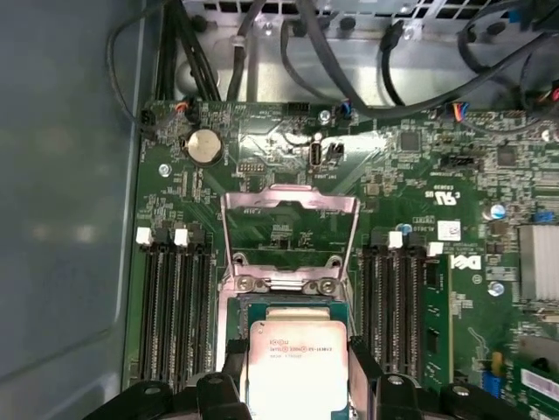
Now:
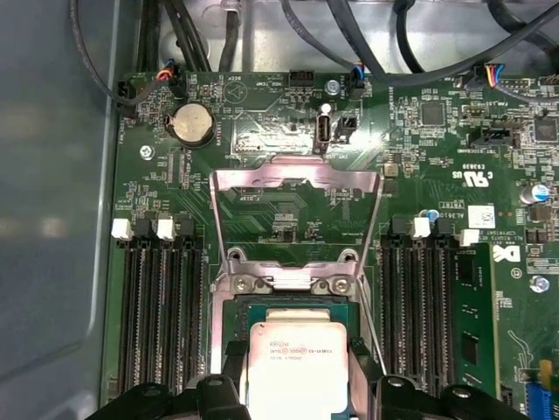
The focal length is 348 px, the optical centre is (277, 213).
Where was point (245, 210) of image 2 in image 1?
[248, 221]
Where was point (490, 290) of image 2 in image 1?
[447, 293]
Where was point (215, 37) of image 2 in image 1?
[224, 67]
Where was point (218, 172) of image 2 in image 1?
[227, 195]
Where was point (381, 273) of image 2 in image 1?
[362, 277]
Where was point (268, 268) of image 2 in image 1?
[266, 271]
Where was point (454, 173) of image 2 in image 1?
[427, 193]
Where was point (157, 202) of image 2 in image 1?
[173, 213]
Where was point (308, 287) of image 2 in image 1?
[300, 288]
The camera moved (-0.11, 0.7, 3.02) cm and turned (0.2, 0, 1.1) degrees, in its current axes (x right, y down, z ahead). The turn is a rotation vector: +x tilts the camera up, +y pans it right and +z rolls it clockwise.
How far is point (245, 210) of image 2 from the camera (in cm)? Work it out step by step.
Same point in image 1: (248, 221)
Lens distortion: small
Corrected for the turn = (248, 221) rotated by (-0.2, 0, -1.1) degrees = (248, 223)
Parallax in y = 223 - 210 = 13 px
Pixels from centre = 223 - 213 = 10 px
Depth = (focal length × move down - pixels from centre × move ahead) / parallax = (348 × 0.7 - 10 × 3.02) / 13 = (243.6 - 30.2) / 13 = 213.4 / 13 = 16.4 cm
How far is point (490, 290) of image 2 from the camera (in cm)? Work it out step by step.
Same point in image 1: (447, 293)
Lens distortion: small
Corrected for the turn = (447, 293) rotated by (-0.2, 0, -1.1) degrees = (449, 291)
Parallax in x = 449 - 490 = -41 px
Pixels from centre = 449 - 277 = 172 px
Depth = (focal length × move right - pixels from centre × move ahead) / parallax = (348 × (-0.11) - 172 × 3.02) / (-41) = (-38.28 - 519.44) / (-41) = -557.72 / (-41) = 13.6 cm
